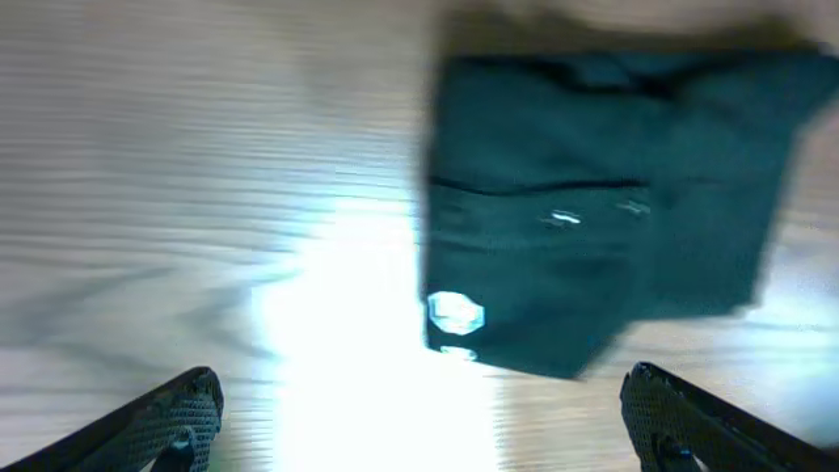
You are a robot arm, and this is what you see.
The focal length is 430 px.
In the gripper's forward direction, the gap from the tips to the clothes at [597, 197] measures 12 centimeters.
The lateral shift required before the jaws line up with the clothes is 8 centimeters to the right.
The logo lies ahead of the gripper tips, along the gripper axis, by 11 centimeters.
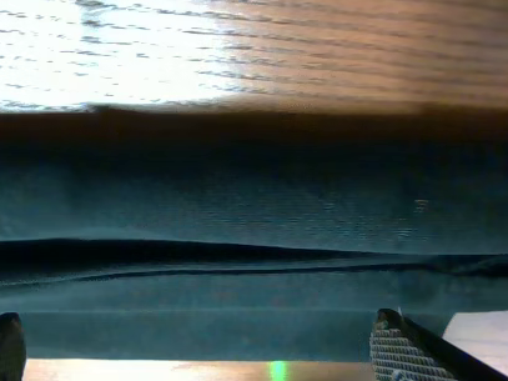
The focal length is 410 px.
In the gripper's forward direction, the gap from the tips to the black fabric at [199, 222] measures 3 centimeters.
